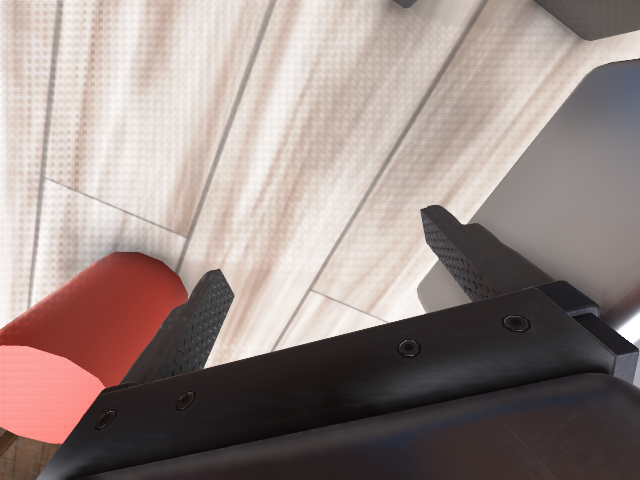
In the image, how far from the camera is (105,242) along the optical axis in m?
0.299

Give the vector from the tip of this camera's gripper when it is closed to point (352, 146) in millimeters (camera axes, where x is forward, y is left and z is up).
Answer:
(103, -29, 93)

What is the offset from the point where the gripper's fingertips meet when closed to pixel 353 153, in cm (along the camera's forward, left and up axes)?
(10.5, -3.0, 8.7)

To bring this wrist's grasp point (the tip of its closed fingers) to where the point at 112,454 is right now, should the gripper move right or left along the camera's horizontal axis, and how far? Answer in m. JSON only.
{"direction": "left", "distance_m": 0.042}

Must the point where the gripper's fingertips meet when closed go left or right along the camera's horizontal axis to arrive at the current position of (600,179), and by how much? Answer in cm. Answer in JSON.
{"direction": "right", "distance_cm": 9.8}

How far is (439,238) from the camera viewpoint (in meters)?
0.125

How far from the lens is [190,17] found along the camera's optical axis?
218mm

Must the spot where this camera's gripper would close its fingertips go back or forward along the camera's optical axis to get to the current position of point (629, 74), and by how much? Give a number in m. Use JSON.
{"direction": "back", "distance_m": 0.049}

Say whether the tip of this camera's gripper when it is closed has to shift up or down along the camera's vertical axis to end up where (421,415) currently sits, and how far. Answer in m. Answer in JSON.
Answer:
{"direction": "down", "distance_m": 0.020}

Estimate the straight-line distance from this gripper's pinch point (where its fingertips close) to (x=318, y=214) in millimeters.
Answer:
135

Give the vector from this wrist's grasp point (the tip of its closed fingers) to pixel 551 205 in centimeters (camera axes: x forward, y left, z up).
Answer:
(-4.2, -9.1, 2.2)

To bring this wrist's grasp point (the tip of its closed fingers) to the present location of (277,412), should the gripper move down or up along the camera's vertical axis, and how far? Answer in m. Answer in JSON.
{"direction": "down", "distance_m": 0.024}

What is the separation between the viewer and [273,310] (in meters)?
0.339

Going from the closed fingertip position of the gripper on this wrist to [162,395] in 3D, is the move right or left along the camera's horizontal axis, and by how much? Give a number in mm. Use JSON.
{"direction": "left", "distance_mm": 38}

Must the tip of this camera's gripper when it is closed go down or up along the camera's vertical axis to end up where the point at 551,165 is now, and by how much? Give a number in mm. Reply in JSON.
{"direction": "up", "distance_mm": 40}

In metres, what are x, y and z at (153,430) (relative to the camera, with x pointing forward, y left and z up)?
(0.060, 0.035, -0.040)

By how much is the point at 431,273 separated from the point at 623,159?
92 millimetres

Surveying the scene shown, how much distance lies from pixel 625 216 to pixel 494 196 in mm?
59

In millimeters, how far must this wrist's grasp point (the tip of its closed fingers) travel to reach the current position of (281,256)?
157

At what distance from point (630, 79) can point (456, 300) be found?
10.6cm
